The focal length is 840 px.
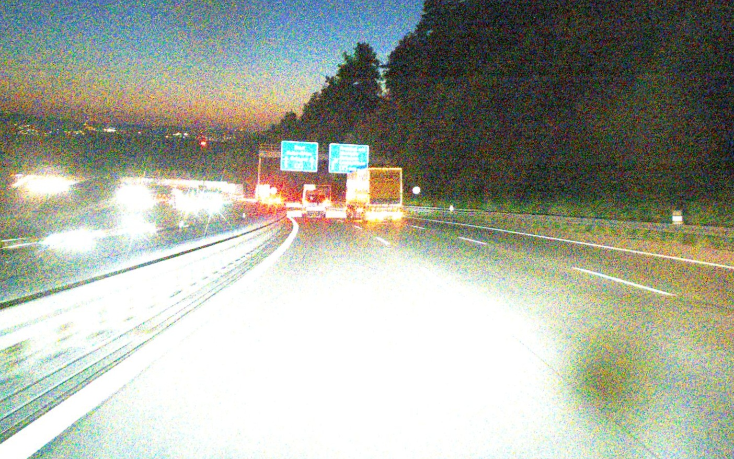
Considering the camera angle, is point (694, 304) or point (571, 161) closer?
point (694, 304)

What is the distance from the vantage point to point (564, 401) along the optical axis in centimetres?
672

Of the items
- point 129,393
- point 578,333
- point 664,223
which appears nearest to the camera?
point 129,393

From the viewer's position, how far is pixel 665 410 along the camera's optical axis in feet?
21.0

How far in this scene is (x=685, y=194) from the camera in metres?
37.7

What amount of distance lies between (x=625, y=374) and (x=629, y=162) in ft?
123

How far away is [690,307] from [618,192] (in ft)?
113

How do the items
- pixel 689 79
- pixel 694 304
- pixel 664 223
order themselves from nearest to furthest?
1. pixel 694 304
2. pixel 664 223
3. pixel 689 79

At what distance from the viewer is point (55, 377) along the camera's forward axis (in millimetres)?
7707

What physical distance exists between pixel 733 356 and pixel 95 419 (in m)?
6.22

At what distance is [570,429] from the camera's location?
5943mm

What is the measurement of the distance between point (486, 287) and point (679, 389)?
8.67 m

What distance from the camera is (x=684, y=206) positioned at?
3758 cm

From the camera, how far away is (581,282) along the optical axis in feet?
54.7

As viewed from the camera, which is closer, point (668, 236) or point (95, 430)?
point (95, 430)

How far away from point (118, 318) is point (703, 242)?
2582 centimetres

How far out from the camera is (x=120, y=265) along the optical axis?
9811 millimetres

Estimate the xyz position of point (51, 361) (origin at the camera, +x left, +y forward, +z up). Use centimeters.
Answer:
(298, 809, -119)

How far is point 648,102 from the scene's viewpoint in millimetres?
42440

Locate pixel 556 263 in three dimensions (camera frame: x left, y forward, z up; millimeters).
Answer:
(-4901, 21733, -844)

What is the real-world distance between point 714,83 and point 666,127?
11.1ft

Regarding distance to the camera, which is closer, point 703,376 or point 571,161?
point 703,376

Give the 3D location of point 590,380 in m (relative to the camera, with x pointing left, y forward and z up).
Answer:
(-1.99, 7.50, -1.27)
